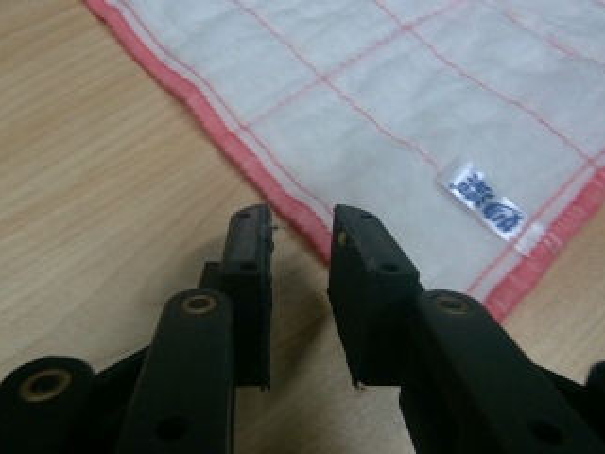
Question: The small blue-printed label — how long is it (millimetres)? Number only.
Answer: 30

